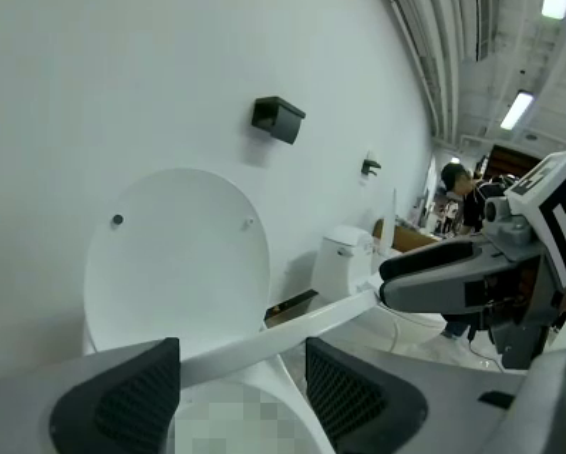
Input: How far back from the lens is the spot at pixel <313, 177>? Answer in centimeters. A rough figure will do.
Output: 113 centimeters
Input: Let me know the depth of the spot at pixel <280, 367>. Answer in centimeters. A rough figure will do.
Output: 44 centimeters
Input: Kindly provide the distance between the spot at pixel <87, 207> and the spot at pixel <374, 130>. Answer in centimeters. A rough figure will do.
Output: 183 centimeters
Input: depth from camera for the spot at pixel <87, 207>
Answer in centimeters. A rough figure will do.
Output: 41 centimeters
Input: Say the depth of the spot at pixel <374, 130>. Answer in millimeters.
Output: 1581 millimeters
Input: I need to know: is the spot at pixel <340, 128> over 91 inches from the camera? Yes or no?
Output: no
